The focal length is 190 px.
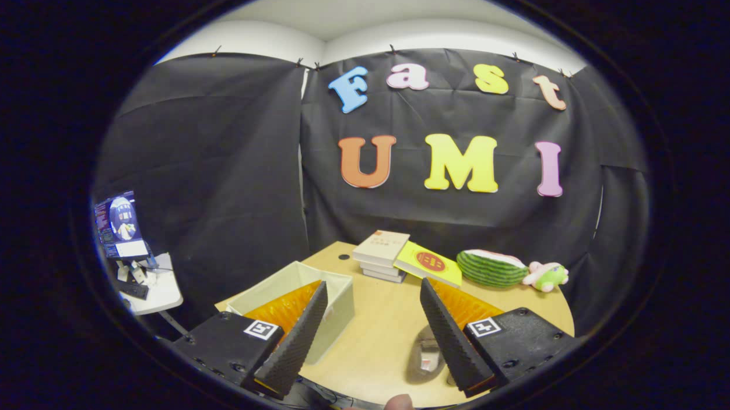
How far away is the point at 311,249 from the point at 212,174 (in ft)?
2.808

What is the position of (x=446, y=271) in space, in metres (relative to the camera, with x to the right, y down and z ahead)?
(0.302, 0.285, 0.608)

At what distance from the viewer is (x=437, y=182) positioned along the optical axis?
0.844m

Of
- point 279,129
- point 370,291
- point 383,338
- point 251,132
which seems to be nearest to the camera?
point 383,338

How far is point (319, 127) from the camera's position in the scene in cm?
104.1

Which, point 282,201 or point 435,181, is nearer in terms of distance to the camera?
point 435,181

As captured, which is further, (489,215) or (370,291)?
(489,215)

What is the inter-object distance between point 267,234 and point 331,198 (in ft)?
1.493

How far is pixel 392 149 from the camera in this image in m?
0.913

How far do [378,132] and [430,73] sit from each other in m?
0.535

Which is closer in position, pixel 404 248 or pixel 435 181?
pixel 404 248

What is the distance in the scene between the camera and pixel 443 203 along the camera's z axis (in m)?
0.845

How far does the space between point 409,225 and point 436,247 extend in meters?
0.193

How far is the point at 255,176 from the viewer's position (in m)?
0.871

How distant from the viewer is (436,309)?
9.6 cm

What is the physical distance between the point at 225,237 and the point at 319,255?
52.7 centimetres

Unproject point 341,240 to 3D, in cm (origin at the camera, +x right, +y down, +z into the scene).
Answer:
(-14.0, 24.4, 111.6)

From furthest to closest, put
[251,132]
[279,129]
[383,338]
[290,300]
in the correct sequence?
[279,129] → [251,132] → [383,338] → [290,300]

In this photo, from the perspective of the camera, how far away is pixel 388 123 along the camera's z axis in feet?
2.958

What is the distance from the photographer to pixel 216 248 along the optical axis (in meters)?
0.720

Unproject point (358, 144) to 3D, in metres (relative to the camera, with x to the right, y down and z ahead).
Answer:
(-0.038, -0.382, 0.979)

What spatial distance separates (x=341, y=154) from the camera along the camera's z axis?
103.9 centimetres

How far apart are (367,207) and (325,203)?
283mm
